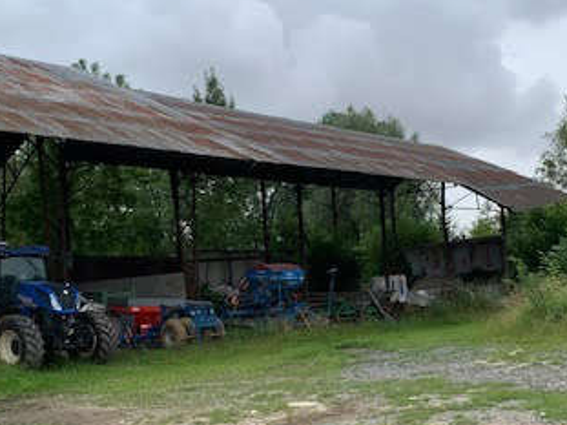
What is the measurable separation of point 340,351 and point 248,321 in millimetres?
5526

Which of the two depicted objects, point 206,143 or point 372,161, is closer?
point 206,143

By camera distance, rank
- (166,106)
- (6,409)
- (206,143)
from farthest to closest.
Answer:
(166,106)
(206,143)
(6,409)

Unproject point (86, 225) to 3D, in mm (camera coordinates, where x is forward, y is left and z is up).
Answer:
(29086, 6609, -446)

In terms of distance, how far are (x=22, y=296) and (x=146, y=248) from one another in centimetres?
1525

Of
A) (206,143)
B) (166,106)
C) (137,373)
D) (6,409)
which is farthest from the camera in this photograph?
(166,106)

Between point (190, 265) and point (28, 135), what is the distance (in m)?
6.46

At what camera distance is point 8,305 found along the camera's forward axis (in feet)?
48.1

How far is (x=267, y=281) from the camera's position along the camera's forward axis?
2039 centimetres

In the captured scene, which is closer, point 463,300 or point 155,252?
point 463,300

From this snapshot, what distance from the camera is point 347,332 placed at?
59.3 ft

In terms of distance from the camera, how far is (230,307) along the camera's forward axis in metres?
20.5

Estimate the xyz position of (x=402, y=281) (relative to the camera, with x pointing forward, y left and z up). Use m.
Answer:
(24.49, -3.41, -2.00)

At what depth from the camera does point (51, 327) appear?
14.3 meters

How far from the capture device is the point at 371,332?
708 inches

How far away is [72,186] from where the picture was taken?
28793 millimetres

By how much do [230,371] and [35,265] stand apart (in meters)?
4.75

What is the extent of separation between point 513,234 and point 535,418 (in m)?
20.6

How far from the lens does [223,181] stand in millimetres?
34304

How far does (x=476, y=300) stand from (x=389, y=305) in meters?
2.71

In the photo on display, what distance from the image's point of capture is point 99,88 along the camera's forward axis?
21.6m

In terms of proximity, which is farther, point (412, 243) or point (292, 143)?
point (412, 243)

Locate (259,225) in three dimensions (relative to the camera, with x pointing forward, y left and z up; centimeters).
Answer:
(3425, 93, -52)
